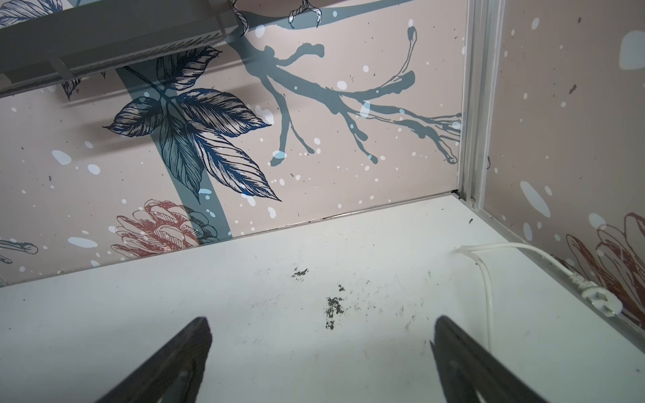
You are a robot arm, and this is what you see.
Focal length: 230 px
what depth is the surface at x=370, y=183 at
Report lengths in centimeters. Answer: Approximately 52.6 centimeters.
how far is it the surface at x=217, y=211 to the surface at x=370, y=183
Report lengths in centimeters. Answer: Just about 37.0 centimeters.
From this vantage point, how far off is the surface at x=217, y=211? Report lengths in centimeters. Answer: The camera is 54.4 centimeters from the surface at x=217, y=211.
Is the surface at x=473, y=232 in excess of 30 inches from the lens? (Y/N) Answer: N
